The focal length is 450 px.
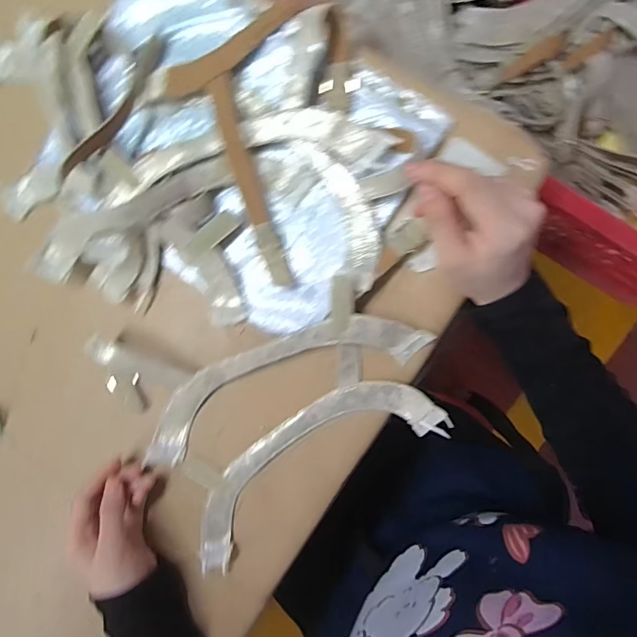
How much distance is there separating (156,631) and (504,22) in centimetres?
71.8

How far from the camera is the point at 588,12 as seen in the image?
0.504 m

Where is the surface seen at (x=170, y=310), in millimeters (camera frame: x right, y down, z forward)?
(-133, -7, 406)

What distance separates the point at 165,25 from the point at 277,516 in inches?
16.96

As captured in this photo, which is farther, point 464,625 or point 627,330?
point 627,330

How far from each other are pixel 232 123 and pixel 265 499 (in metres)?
0.319

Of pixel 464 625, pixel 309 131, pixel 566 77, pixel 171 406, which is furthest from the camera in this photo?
pixel 566 77

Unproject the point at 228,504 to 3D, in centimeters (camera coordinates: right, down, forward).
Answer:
(-8.0, 16.4, 40.0)

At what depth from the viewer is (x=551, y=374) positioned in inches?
14.25

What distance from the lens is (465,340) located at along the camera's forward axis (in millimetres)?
563

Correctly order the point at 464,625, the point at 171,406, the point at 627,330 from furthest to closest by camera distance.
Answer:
the point at 627,330
the point at 171,406
the point at 464,625

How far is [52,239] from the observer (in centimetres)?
38.6

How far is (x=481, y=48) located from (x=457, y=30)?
0.113 ft

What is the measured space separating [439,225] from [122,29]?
12.52 inches

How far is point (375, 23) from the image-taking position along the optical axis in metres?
0.506

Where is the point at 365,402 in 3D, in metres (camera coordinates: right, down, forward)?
(0.040, 0.071, 0.383)

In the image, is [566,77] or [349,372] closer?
[349,372]

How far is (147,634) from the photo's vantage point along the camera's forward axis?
385 mm

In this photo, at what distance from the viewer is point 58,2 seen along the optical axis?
1.383 ft

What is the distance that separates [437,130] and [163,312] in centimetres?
27.7

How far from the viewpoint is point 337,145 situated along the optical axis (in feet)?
1.183

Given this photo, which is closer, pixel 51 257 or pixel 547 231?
pixel 51 257

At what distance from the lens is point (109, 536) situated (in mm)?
367
